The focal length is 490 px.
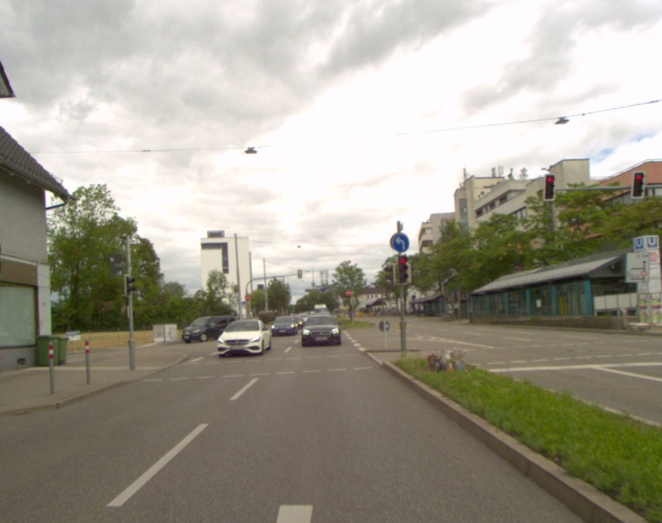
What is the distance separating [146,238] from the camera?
225 feet

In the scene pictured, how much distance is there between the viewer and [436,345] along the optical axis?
21763 millimetres

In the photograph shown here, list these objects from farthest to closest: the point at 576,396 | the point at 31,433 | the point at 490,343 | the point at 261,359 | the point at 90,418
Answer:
the point at 490,343 > the point at 261,359 > the point at 576,396 > the point at 90,418 > the point at 31,433

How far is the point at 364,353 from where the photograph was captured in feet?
59.8

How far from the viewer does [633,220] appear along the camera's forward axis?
4213 centimetres

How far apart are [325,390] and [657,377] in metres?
7.43

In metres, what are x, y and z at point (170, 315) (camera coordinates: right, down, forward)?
(-19.44, 6.58, 57.13)

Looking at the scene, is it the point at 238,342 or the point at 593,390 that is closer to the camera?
the point at 593,390

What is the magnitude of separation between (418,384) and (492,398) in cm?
216

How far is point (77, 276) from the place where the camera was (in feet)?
168

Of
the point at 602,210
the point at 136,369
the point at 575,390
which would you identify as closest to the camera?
the point at 575,390

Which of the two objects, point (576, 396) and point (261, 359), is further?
point (261, 359)

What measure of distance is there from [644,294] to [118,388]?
2618cm

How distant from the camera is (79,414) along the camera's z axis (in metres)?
8.61

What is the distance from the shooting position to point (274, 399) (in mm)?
9359

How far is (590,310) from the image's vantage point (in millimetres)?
31284

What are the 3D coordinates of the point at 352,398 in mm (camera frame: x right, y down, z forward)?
(405, 2669, 9224)

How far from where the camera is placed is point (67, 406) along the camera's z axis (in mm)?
8920

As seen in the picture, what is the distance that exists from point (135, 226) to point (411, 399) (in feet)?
176

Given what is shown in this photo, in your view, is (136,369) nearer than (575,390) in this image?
No

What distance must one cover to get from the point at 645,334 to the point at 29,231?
1038 inches

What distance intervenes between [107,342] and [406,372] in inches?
1388

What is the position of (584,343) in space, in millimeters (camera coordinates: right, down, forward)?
(10314, 3448, 20219)
